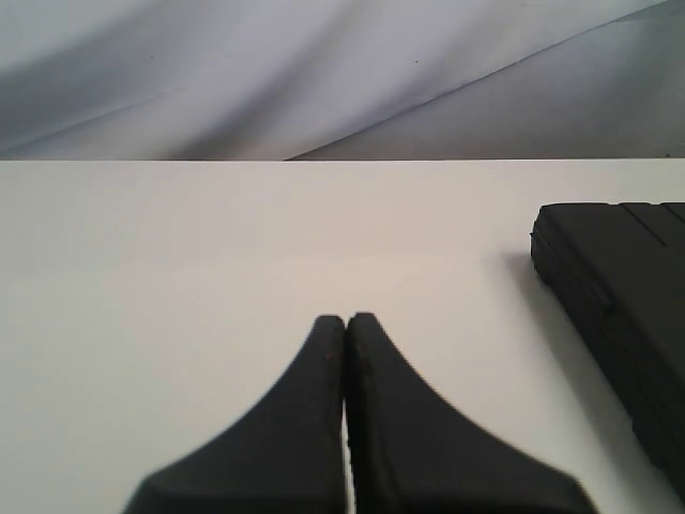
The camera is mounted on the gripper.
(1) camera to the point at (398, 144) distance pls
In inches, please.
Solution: Approx. 38.3 in
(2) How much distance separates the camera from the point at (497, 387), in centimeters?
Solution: Approx. 35.8 cm
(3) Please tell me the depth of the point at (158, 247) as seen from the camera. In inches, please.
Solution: Approx. 19.8 in
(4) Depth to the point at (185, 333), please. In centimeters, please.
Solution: Approx. 40.0 cm
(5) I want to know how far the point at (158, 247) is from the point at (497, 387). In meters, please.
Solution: Approx. 0.327 m
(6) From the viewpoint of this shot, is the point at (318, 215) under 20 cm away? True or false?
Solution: False
